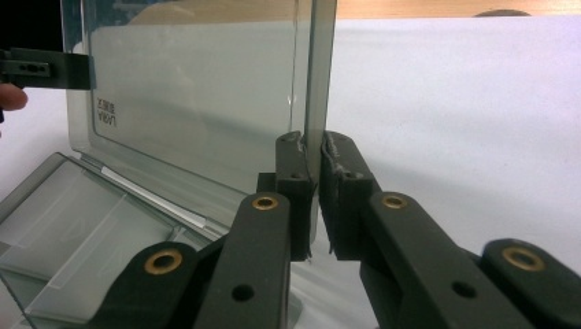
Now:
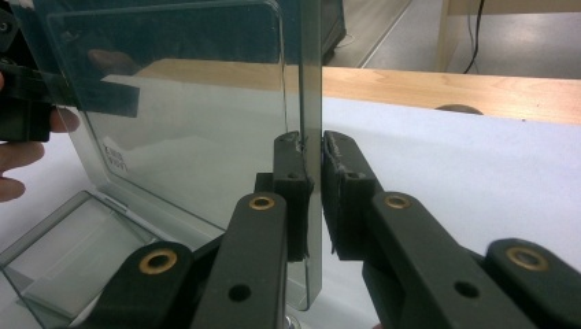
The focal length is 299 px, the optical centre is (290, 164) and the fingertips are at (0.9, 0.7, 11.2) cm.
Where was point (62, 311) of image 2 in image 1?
[37, 275]
